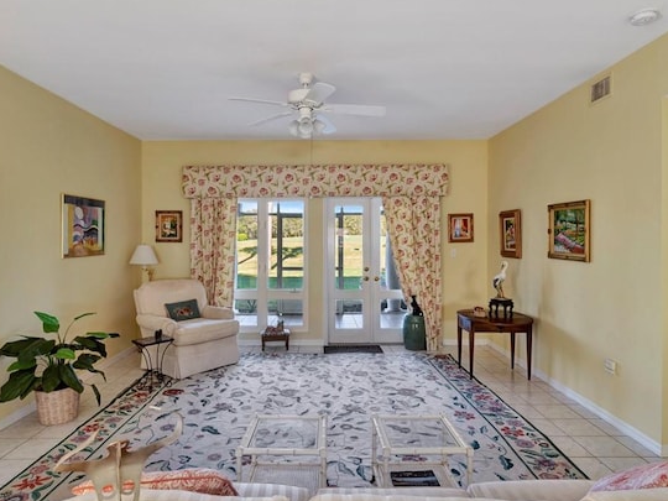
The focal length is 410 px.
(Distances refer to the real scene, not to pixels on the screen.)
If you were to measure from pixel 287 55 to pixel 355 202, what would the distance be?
9.59 ft

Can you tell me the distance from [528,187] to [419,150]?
5.12ft

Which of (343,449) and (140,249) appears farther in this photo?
(140,249)

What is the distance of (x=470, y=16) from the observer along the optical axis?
249cm

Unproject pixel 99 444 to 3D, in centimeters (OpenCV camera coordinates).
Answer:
(-166, 137, 279)

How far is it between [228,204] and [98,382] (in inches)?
102

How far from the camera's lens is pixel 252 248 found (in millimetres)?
5625

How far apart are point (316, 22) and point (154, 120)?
2750 mm

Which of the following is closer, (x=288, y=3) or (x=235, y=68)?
(x=288, y=3)

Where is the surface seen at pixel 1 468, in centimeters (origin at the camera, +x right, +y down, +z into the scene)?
(-212, 139, 249)

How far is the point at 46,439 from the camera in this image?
2.87m

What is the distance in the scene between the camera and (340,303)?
5.79m

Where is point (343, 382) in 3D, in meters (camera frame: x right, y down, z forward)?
(0.09, 1.35, 4.15)

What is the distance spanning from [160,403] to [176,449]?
0.90m

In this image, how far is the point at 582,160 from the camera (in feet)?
12.0

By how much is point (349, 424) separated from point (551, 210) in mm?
2816

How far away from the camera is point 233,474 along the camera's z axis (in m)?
2.50

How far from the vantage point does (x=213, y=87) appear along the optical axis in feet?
11.6

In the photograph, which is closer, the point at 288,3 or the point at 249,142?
the point at 288,3

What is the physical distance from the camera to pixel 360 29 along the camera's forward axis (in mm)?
2613

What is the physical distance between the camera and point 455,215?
18.5 feet

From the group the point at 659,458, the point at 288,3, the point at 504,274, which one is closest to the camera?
the point at 288,3

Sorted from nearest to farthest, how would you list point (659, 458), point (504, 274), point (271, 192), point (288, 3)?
1. point (288, 3)
2. point (659, 458)
3. point (504, 274)
4. point (271, 192)
